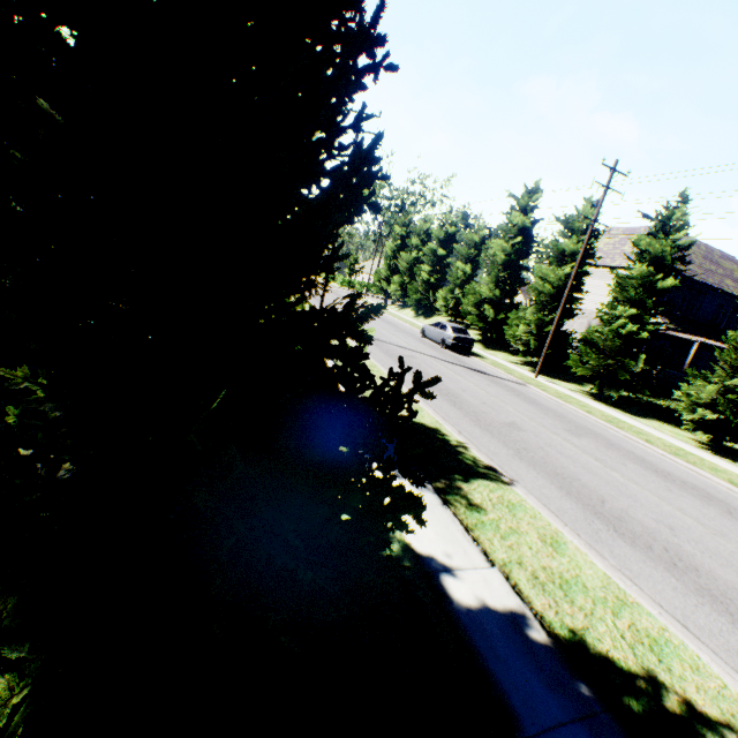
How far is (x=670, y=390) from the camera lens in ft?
76.4

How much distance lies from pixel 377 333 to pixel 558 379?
1195 centimetres

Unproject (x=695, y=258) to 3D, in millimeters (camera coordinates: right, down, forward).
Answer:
(24709, -8324, 27891)

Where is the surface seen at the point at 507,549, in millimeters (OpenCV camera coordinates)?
(2126, 2761, 5645)

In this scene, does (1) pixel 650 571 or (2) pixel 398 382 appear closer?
(2) pixel 398 382

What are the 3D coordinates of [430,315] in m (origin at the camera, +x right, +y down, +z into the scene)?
(6.51, -5.66, 38.94)

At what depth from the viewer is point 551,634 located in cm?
432

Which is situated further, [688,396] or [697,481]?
[688,396]

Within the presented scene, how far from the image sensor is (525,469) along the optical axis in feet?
29.3

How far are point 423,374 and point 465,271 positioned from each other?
20274 mm

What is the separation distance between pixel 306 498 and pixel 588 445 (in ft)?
39.4

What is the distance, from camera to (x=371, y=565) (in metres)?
4.79

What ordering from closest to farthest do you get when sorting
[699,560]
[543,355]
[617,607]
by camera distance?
[617,607]
[699,560]
[543,355]

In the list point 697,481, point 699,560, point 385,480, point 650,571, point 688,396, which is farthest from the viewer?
point 688,396

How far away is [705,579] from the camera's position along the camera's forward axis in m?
6.36

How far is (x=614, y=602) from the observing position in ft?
16.7

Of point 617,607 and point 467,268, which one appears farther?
point 467,268

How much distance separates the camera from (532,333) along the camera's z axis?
80.1ft

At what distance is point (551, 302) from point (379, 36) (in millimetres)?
24621

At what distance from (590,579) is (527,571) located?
41.2 inches

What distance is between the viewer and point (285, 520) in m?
2.71

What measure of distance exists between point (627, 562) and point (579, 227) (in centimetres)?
2203

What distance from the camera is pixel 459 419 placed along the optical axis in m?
11.4
